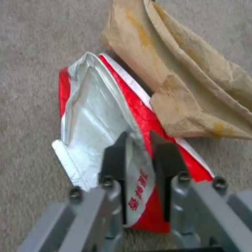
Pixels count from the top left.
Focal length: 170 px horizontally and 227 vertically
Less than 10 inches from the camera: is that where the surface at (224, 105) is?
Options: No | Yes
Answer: Yes
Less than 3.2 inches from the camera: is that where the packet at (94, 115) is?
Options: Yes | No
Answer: No
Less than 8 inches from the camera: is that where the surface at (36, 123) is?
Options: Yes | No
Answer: Yes
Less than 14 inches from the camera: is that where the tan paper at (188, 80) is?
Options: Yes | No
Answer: Yes
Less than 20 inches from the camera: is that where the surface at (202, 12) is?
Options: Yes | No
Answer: Yes
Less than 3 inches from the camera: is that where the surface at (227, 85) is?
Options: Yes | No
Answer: No
